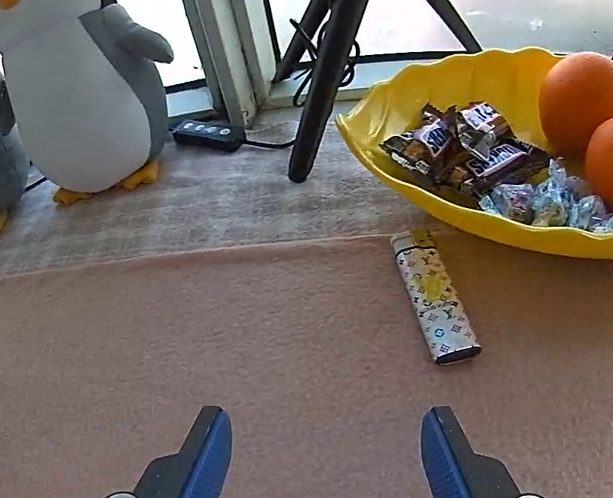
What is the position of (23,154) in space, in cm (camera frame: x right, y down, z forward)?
(-26.9, -9.7, 37.4)

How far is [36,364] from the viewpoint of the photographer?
0.793 feet

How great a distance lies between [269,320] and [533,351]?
0.440 ft

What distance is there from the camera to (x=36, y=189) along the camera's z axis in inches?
15.83

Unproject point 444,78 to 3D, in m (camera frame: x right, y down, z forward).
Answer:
(0.100, -0.128, 0.312)

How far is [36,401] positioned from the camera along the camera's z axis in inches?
8.75

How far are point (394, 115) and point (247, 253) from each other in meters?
0.14

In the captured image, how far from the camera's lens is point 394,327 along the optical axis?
0.22 meters

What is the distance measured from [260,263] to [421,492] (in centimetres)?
15.5

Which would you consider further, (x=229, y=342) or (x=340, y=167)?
(x=340, y=167)

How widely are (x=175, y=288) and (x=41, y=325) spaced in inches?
3.94

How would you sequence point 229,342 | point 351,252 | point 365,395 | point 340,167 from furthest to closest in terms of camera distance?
point 340,167 > point 351,252 > point 229,342 > point 365,395

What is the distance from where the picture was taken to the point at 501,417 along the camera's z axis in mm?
178

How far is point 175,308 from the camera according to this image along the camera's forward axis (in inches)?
9.97

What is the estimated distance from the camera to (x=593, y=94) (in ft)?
0.81

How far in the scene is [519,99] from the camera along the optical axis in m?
0.32

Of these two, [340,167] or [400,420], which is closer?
[400,420]

